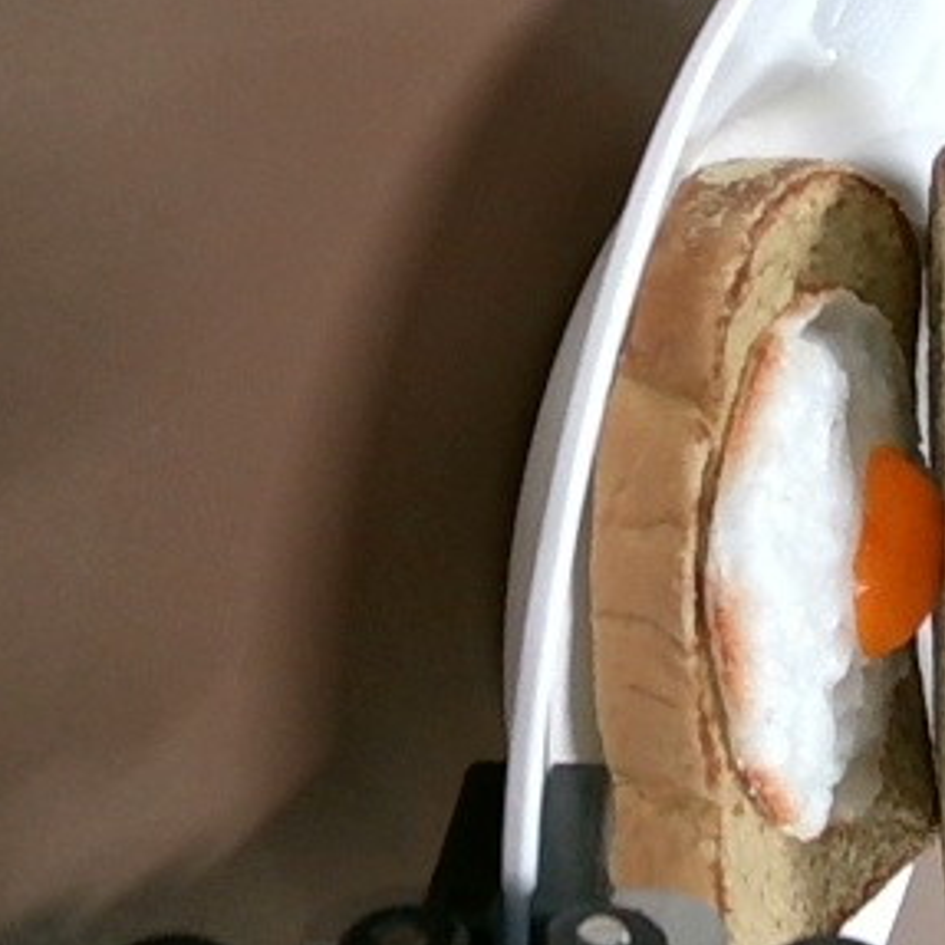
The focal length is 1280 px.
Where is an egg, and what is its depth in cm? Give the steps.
Pixel: (824, 541)
Edges: (780, 824), (866, 305)
Apparent size = sqrt((866 - 780)^2 + (824 - 305)^2) = 526 px
Physical size: about 8.5 cm
Distance from the camera = focal length * physical size / apparent size = 1280 * 8.5 / 526 = 20.7 cm
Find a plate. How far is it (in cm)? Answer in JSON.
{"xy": [854, 47], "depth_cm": 22.4}
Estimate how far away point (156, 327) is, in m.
0.122
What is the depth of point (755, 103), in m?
0.209
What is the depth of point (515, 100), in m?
0.171
